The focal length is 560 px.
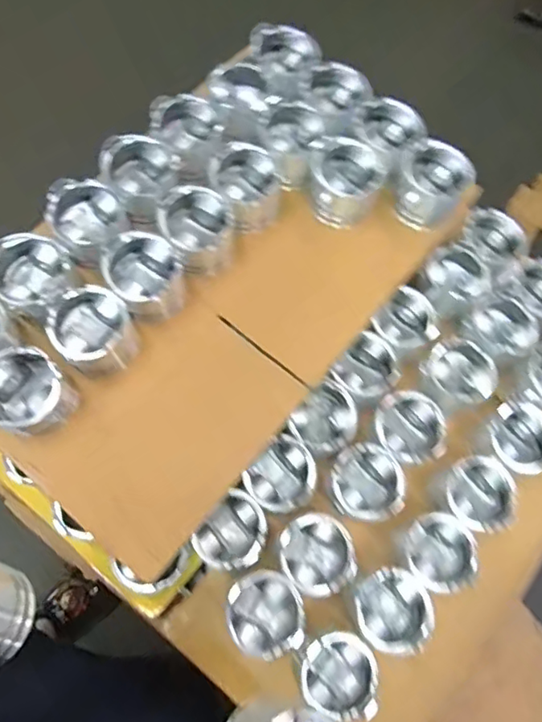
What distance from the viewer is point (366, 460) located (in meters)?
0.747

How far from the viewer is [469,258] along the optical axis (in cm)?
82.9

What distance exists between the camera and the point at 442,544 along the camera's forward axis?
28.97 inches

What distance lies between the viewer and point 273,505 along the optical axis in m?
0.698

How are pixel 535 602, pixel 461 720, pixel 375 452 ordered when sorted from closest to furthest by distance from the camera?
pixel 375 452, pixel 461 720, pixel 535 602

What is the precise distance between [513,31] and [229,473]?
1.880 m

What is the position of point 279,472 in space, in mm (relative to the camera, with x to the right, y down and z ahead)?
(12, 154, 773)

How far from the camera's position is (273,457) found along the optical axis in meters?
0.751

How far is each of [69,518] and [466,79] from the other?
1950 millimetres

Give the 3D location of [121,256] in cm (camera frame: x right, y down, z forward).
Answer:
(-19.4, -13.7, 72.8)

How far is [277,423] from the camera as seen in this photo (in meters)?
0.723

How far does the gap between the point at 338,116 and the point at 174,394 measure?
0.445 meters

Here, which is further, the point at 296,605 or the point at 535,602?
the point at 535,602

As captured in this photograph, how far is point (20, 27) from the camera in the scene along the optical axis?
4.408 ft

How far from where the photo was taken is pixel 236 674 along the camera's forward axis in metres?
0.704

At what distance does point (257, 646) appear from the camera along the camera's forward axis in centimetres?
66.1

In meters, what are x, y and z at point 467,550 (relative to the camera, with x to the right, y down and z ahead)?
(0.251, 0.242, 0.715)

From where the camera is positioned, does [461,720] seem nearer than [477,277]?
No

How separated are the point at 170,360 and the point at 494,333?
0.467 m

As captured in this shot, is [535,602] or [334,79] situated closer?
[334,79]

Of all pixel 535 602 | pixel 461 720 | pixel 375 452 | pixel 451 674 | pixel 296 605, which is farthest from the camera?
pixel 535 602

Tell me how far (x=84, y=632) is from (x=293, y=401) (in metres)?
0.759

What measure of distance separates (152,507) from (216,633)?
0.187m
